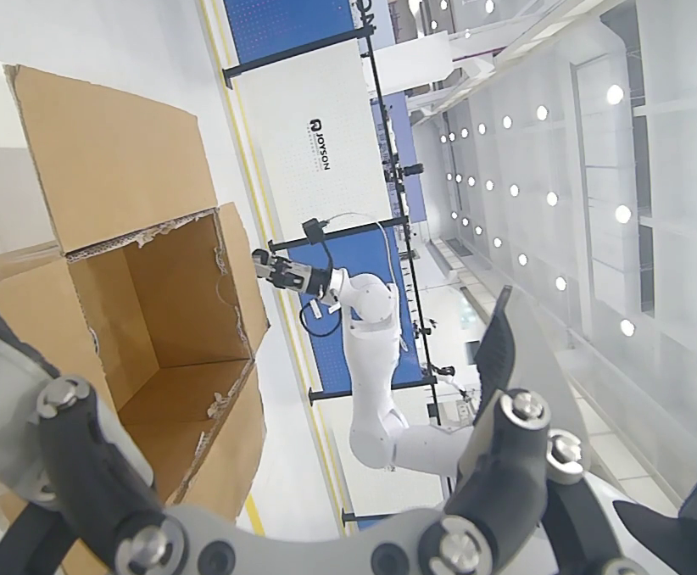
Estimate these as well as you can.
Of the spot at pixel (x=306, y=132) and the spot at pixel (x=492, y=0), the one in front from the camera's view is the spot at pixel (x=306, y=132).
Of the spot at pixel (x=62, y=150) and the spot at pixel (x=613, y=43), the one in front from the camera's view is the spot at pixel (x=62, y=150).
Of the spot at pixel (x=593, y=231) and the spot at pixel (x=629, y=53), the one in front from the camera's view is the spot at pixel (x=629, y=53).
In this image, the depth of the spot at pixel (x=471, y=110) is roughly 7.57 m.
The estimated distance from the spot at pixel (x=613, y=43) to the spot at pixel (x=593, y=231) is 2.32 m.
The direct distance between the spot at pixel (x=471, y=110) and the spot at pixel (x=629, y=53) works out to 3.10 m.
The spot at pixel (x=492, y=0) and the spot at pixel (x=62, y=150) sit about 7.80 m from each other.
